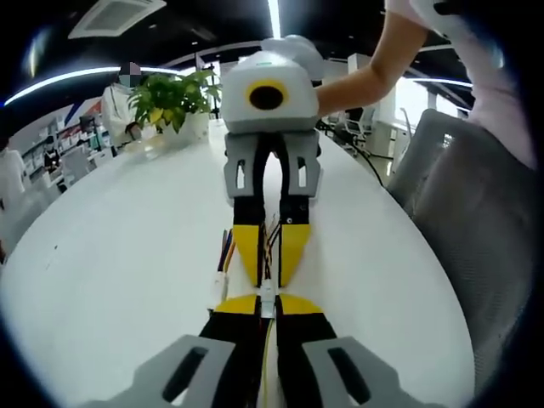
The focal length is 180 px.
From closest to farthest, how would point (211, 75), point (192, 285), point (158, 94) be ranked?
point (192, 285), point (158, 94), point (211, 75)

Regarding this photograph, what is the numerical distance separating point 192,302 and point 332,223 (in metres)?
0.16

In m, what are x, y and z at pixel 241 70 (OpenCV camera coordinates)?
(-0.019, -0.095, 0.094)

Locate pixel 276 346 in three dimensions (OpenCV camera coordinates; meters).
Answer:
(0.004, 0.087, 0.091)

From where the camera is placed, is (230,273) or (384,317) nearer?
(384,317)

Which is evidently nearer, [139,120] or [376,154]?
[139,120]

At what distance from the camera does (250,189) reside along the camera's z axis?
13.8 centimetres

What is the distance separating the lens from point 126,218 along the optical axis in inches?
8.55

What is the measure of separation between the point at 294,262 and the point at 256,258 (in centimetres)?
2.8

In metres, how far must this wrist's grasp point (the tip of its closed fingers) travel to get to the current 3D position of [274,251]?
0.04

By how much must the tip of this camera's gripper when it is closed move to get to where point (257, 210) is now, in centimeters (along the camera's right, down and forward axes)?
(-0.7, -5.1, 1.0)

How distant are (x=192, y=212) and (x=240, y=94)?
0.550 feet

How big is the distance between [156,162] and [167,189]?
0.829ft

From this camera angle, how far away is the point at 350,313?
0.350 feet

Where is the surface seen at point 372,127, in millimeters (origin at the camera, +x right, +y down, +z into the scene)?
(1970, -1591, 2760)

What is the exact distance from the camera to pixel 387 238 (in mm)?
168

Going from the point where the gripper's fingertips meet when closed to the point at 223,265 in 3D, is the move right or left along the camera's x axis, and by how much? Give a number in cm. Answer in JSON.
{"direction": "left", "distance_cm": 3.6}

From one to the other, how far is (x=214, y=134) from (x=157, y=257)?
730mm

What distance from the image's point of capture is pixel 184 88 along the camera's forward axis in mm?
446

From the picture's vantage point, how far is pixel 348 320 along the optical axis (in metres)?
0.10

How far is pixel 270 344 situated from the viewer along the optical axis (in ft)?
0.30

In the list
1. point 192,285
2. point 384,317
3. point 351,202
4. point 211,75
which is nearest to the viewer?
point 384,317

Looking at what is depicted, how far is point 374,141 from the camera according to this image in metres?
2.86

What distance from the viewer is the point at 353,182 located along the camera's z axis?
0.939ft

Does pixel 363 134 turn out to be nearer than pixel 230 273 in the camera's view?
No

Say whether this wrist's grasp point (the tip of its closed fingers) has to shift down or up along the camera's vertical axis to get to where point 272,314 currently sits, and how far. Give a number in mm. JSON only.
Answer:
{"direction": "down", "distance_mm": 19}

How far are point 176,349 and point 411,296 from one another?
0.17m
